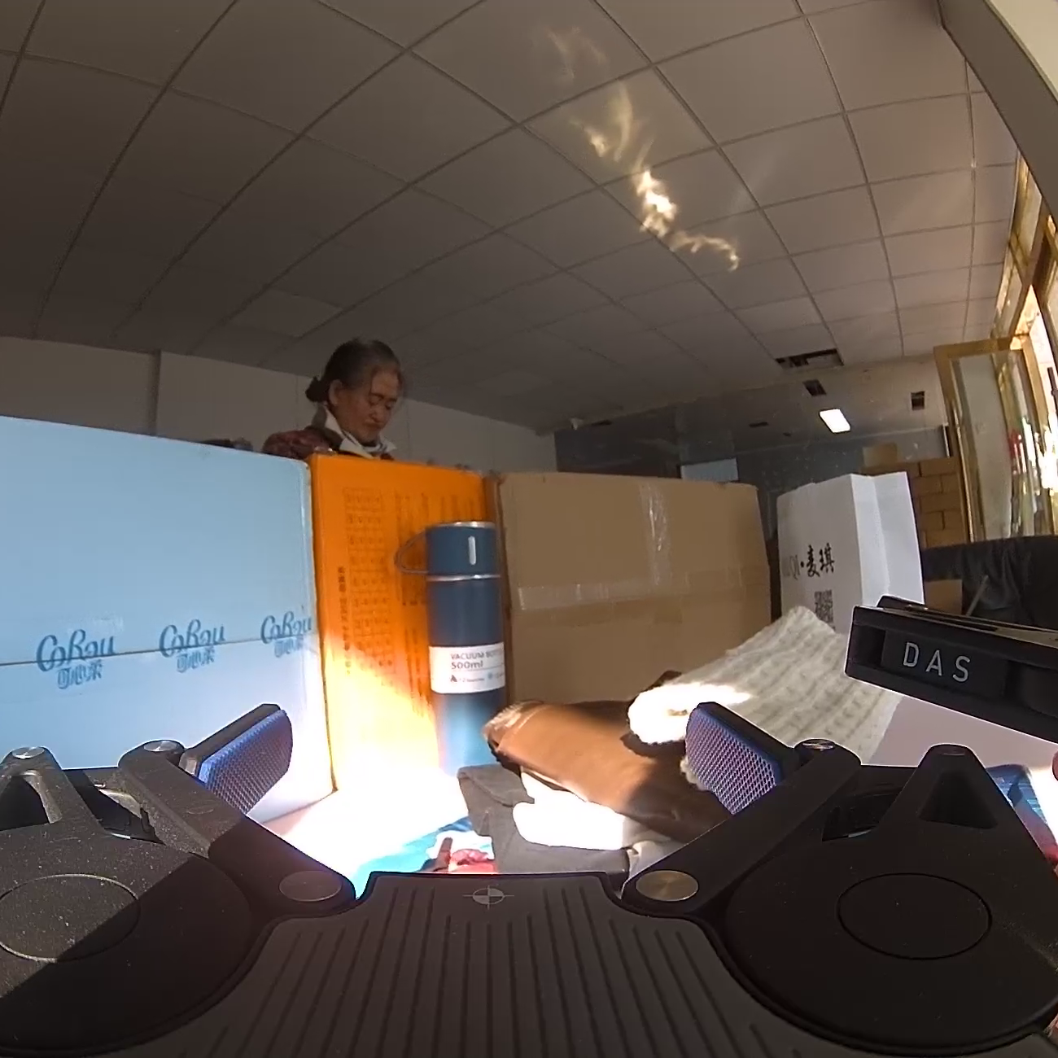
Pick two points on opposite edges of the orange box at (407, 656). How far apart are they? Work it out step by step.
True span ≈ 27.4 cm
Edges: (396, 462), (414, 767)
Span in the image = √((414 - 396)² + (767 - 462)²) = 306 px
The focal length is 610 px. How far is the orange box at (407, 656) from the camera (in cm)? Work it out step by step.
Distance = focal length × true span / span in the image = 610 × 27.4 / 306 = 54.6 cm
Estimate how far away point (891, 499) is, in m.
0.643
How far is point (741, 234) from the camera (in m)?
2.649
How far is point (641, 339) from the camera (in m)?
4.035
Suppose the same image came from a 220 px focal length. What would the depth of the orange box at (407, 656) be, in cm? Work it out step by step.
Distance = focal length × true span / span in the image = 220 × 27.4 / 306 = 19.7 cm
